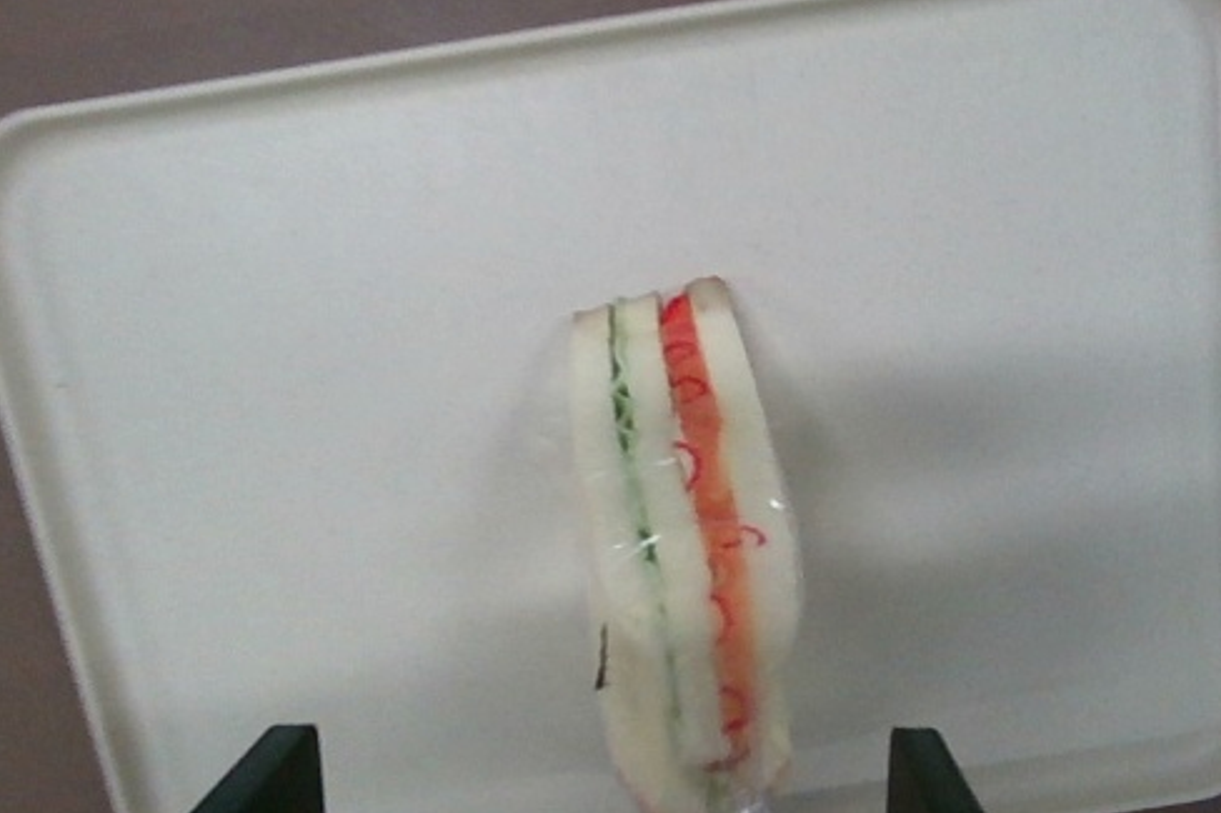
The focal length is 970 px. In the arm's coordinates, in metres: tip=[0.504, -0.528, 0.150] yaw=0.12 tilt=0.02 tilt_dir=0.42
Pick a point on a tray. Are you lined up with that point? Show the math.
Tray: at (268, 303)
Going straight down, the gripper lands at: (627, 603)
Gap right in the image ≈ -0.107 m
Gap up in the image ≈ 0.070 m
Image right, in the arm's axes = (cos(yaw), sin(yaw)) = (cos(0.12), sin(0.12)) = (0.993, 0.120)
Image up, in the arm's axes = (-sin(yaw), cos(yaw)) = (-0.120, 0.993)
Move = gap right * image right + gap up * image up = -0.107 * (0.993, 0.120) + 0.070 * (-0.120, 0.993) = (-0.115, 0.057) m
New position = tip + move = (0.504, -0.528) + (-0.115, 0.057) = (0.389, -0.471) m
Length of the move = sqrt((-0.115)^2 + 0.057^2) = 0.128 m
Lined up (within 0.02 m)? 0.128 >= 0.02, so no
